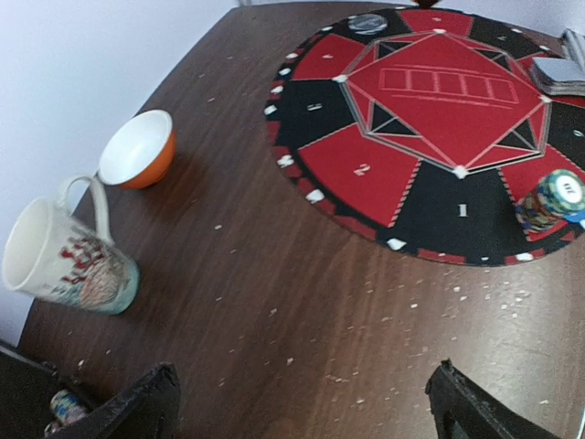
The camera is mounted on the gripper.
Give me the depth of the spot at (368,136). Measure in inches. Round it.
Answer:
Around 13 inches.
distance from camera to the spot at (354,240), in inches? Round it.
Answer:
Depth: 11 inches.
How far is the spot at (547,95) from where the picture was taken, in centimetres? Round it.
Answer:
It's roughly 30 centimetres from the lens.
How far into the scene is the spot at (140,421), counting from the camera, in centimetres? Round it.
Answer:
Maybe 7 centimetres.
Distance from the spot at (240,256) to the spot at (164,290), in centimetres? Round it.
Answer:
It's about 10 centimetres.
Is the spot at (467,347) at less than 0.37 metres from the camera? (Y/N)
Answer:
Y
